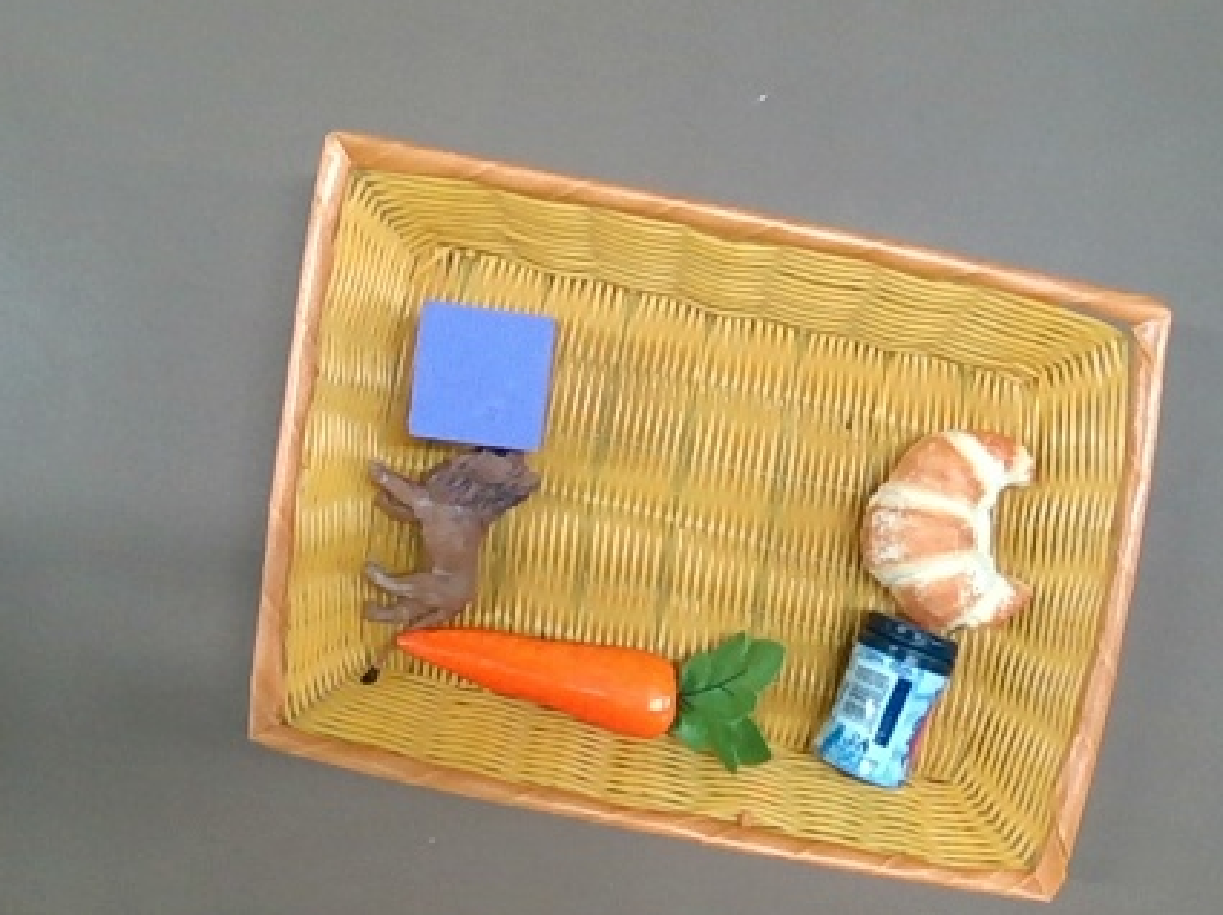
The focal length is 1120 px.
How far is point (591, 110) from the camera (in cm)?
55.6
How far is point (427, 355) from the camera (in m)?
0.498
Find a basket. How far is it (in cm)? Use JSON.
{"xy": [749, 363], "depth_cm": 56.4}
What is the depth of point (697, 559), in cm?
57.1
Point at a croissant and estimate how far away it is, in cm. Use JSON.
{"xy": [928, 553], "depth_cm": 52.6}
